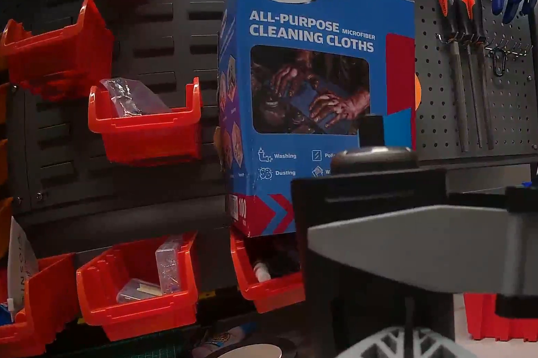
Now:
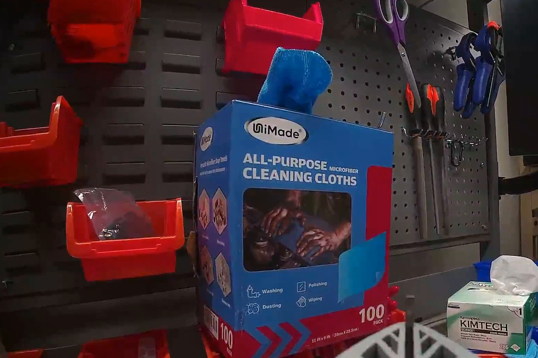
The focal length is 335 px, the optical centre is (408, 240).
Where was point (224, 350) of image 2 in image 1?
[241, 226]
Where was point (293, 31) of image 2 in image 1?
out of view
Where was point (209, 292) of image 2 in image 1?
[231, 176]
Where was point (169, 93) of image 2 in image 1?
[197, 5]
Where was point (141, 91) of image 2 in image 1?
[169, 7]
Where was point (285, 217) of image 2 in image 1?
[295, 77]
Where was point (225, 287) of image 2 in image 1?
[239, 157]
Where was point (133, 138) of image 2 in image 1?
[163, 49]
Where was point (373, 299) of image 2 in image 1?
hidden
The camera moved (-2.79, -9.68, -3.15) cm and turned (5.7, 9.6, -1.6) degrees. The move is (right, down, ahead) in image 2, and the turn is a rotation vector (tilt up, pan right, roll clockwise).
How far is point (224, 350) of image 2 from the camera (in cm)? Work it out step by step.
Same point in image 1: (241, 226)
Lens distortion: too large to triangulate
Depth ≈ 30.8 cm
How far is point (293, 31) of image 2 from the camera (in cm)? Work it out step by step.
Same point in image 1: out of view, so can't triangulate
Depth ≈ 37.8 cm
